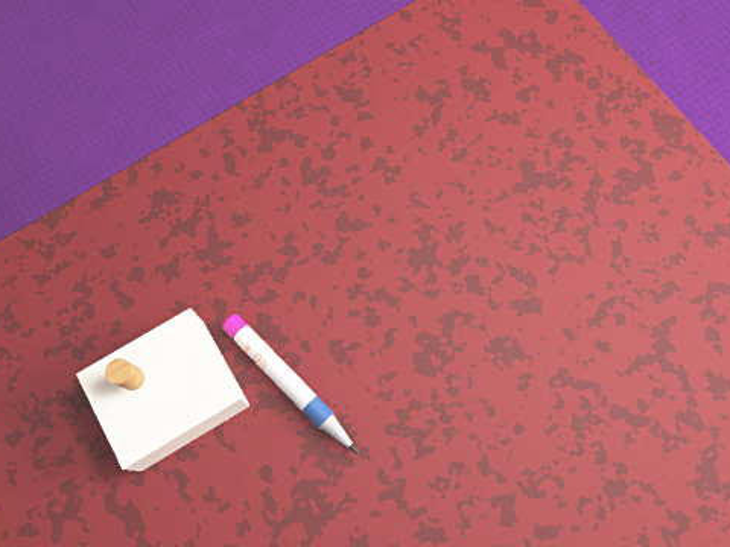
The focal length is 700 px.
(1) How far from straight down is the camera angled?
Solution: 17°
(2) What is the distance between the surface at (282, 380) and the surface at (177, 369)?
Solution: 6.6cm
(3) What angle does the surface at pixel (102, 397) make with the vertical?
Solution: 90°
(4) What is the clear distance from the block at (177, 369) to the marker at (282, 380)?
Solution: 1.0cm
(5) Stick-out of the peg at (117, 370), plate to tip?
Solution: 2.8cm
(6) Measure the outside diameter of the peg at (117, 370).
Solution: 1.5cm
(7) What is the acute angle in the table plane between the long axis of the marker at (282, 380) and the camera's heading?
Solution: 47°
